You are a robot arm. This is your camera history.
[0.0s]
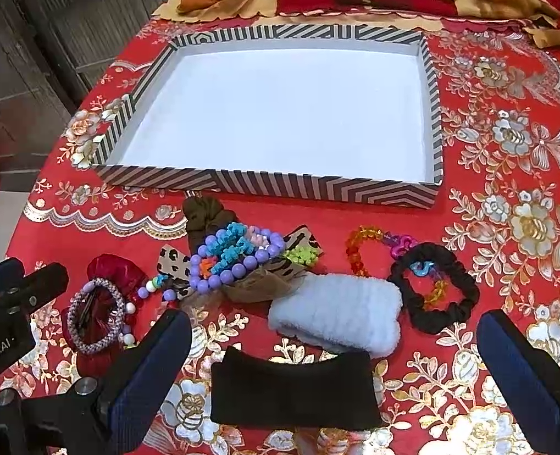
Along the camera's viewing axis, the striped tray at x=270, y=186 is 27.4cm out.
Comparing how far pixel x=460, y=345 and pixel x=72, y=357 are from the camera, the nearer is pixel x=460, y=345.
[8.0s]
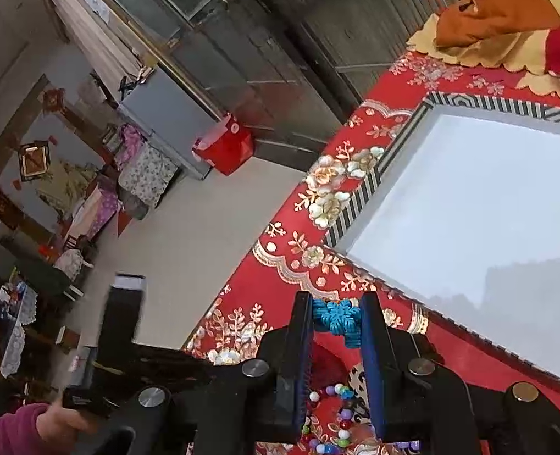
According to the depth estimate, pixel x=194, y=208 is 280.5cm from the camera.
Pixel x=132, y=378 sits 22.6cm from the camera.
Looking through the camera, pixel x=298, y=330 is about 10.2cm away.
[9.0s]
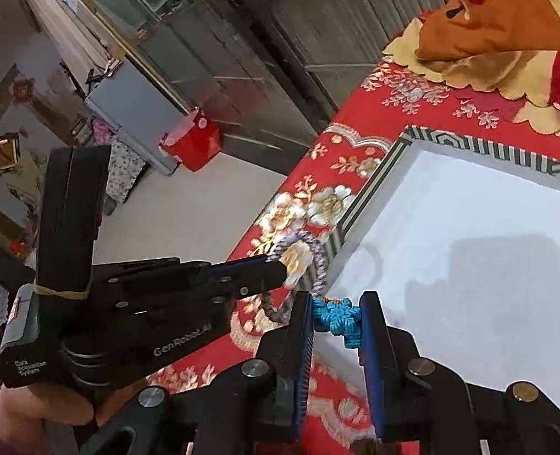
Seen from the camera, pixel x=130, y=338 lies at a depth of 12.6cm.
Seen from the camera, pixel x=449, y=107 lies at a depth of 34.0cm.
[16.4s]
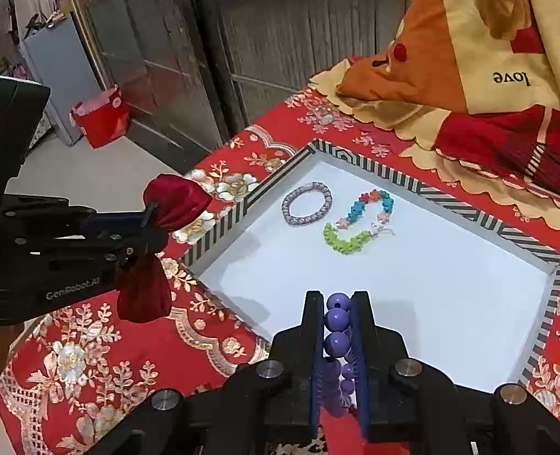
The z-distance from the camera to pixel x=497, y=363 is 24.1cm.
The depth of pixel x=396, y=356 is 8.4cm.
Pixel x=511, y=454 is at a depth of 4.4cm.
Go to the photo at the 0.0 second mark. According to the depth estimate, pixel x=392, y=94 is 32.5cm from the camera.
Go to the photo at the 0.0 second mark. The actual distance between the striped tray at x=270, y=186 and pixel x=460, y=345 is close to 19.1cm.
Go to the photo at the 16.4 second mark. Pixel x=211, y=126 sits 144.0cm from the camera.
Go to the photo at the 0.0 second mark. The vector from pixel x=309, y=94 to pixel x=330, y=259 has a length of 18.9cm.
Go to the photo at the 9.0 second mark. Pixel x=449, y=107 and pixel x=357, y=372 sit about 30.3cm from each other.
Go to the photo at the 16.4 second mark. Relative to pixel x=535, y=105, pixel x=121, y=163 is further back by 172.1cm.
